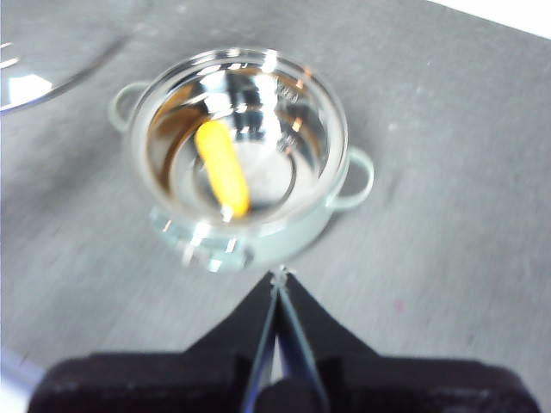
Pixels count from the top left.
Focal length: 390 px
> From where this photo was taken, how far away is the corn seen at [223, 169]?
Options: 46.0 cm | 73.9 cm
46.0 cm
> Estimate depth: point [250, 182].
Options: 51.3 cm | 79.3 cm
51.3 cm
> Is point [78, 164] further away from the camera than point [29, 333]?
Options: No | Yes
Yes
